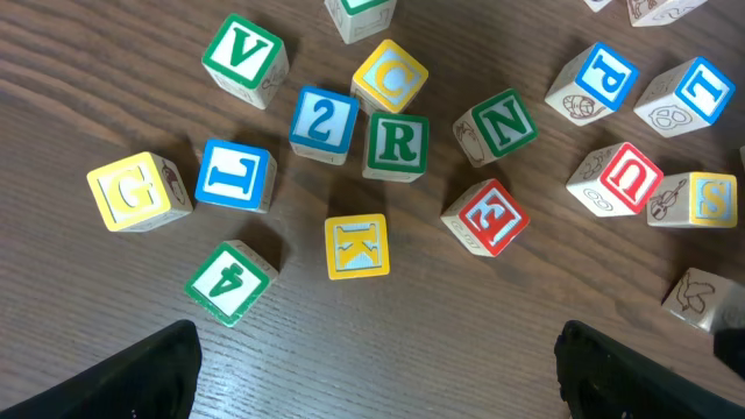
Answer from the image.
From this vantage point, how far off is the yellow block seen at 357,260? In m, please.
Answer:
~0.184 m
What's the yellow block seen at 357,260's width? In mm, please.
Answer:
~29 mm
